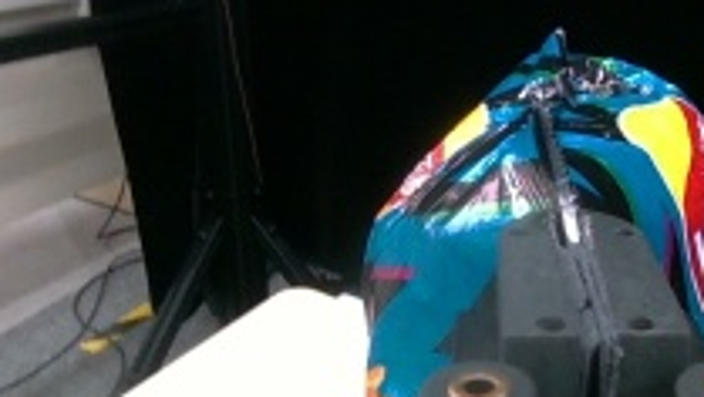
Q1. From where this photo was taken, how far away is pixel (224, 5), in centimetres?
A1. 136.4 cm

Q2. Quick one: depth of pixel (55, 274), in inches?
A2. 76.0 in

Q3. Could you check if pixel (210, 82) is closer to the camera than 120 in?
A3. Yes

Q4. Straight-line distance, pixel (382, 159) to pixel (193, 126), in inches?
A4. 14.0 in

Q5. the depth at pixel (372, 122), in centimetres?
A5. 140.2 cm

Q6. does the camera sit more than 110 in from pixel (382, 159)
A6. No

